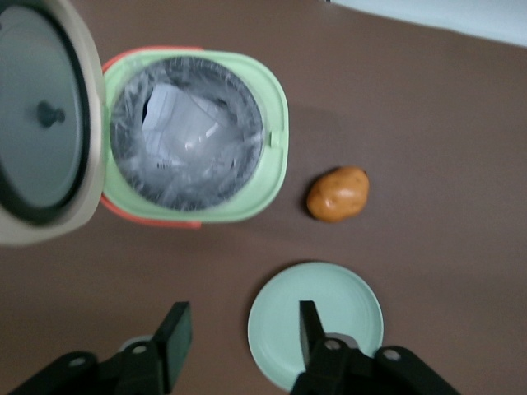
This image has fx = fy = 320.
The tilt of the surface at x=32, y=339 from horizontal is 0°.
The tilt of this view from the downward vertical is 3°.
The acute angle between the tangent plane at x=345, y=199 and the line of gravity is 83°.
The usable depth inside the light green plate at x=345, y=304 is 1.1 centimetres.
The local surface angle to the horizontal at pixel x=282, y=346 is 2°.
